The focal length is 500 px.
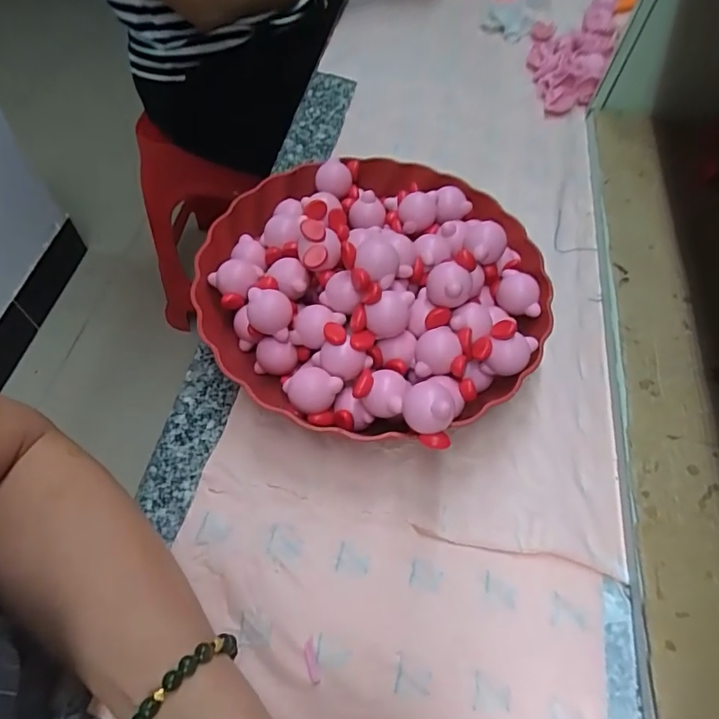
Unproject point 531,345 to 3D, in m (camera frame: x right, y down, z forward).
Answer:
(0.111, -0.009, 0.325)

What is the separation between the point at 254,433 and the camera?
336 mm

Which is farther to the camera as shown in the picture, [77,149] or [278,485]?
[77,149]

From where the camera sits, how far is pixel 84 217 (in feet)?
4.355

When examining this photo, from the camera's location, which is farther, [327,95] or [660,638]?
[327,95]

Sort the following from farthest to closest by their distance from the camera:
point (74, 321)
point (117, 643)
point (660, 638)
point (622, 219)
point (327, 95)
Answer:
point (74, 321) > point (327, 95) > point (622, 219) > point (660, 638) > point (117, 643)

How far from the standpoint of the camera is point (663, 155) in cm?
51.0

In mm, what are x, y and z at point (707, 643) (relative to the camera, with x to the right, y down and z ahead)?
(188, 154, 272)

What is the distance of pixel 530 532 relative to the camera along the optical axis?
0.314 meters

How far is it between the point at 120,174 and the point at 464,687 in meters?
1.184

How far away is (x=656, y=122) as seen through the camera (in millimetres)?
537

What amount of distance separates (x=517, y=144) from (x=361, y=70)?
0.203 meters

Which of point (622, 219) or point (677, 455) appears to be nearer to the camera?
point (677, 455)

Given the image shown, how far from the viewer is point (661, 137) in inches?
20.73

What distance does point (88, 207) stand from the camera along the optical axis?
1292 mm

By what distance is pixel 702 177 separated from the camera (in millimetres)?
489

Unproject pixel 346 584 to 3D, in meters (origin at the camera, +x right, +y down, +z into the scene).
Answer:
(-0.008, 0.131, 0.293)

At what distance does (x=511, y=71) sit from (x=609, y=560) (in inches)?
21.50

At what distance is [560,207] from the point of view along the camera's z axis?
0.477 m

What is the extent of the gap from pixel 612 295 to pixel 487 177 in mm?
195

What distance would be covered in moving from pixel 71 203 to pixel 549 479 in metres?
1.398

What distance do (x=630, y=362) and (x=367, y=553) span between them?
0.237 meters

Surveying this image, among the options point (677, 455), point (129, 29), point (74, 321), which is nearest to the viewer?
point (677, 455)
